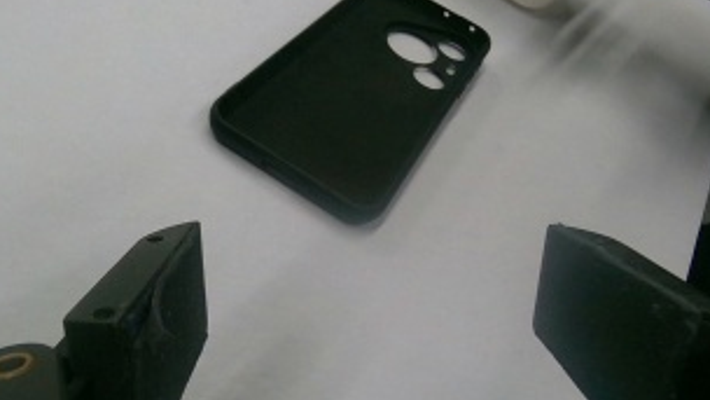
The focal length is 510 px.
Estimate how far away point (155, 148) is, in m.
0.190
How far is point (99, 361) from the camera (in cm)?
6.8
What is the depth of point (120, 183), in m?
0.177
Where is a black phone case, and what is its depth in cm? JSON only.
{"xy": [332, 115], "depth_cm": 22.4}
